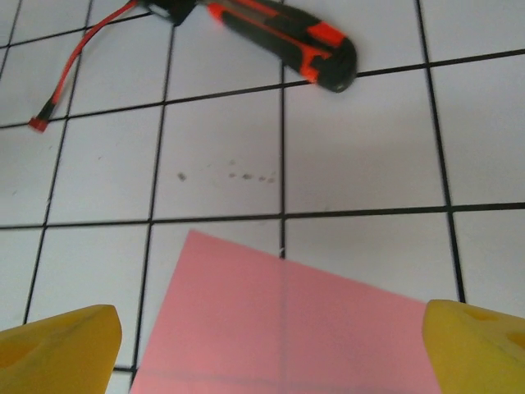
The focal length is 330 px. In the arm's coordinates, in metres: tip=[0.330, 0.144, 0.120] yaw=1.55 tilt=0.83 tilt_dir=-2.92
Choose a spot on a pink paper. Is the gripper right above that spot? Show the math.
Pink paper: pixel (252, 322)
Spot straight below the gripper: (315, 316)
Gap right in the picture ≈ -0.040 m
Gap up in the picture ≈ -0.003 m
Picture right, in the arm's axes = (cos(yaw), sin(yaw)) = (cos(1.55), sin(1.55)) = (0.021, 1.000)
Picture up, in the arm's axes = (-sin(yaw), cos(yaw)) = (-1.000, 0.021)
Move = gap right * picture right + gap up * picture up = -0.040 * (0.021, 1.000) + (-0.003) * (-1.000, 0.021) = (0.002, -0.040) m
Target = tip + move = (0.330, 0.144) + (0.002, -0.040) = (0.332, 0.104) m
Length of the move = sqrt(0.002^2 + (-0.040)^2) = 0.040 m
Lined up (within 0.02 m)? 0.040 >= 0.02, so no
